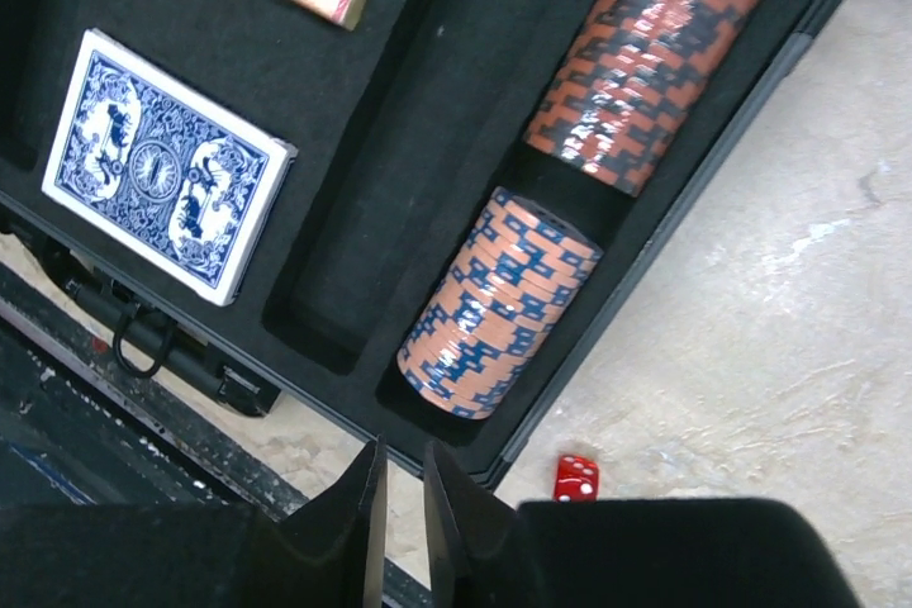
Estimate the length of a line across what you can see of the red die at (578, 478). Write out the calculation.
Actual size ~ 1.8 cm
Edges: (556, 478), (598, 478)
Size in pixels = 598 - 556 = 42 px
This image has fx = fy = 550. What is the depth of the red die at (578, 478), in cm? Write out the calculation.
Depth = focal length * actual size / size in pixels = 550 * 1.8 / 42 = 23.6 cm
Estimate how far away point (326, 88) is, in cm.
18.3
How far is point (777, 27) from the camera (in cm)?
15.0
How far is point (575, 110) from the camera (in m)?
0.15
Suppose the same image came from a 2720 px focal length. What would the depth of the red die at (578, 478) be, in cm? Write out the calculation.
Depth = focal length * actual size / size in pixels = 2720 * 1.8 / 42 = 116.6 cm
